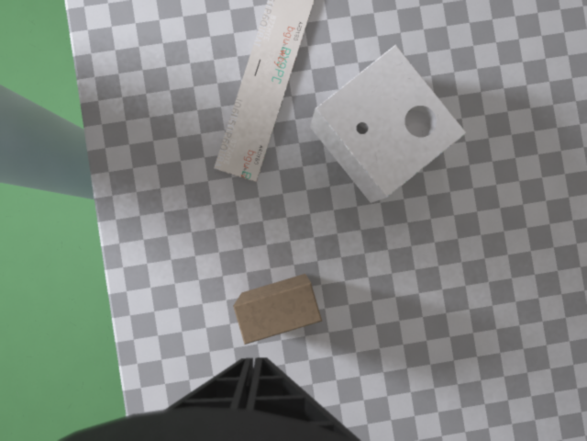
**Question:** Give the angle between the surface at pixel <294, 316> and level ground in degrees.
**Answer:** 0 degrees

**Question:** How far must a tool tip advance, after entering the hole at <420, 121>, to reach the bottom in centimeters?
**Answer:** 1.1 cm

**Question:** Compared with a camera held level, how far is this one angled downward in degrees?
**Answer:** 88 degrees

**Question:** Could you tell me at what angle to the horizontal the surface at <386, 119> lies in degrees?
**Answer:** 0 degrees

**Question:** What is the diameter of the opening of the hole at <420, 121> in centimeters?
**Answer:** 1.8 cm

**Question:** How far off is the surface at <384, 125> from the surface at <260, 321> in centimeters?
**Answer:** 12.5 cm

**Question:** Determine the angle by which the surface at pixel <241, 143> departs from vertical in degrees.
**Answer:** 90 degrees

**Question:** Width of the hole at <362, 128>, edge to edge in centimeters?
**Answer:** 0.7 cm

